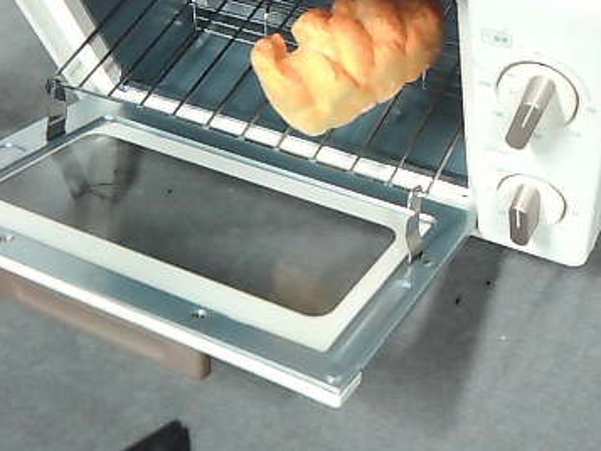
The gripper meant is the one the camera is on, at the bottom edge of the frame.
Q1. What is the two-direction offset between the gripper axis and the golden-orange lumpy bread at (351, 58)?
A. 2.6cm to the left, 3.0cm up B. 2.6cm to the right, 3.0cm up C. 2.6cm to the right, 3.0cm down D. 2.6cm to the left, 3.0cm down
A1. A.

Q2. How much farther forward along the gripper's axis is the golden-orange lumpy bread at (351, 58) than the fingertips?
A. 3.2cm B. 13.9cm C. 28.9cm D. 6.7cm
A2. C.

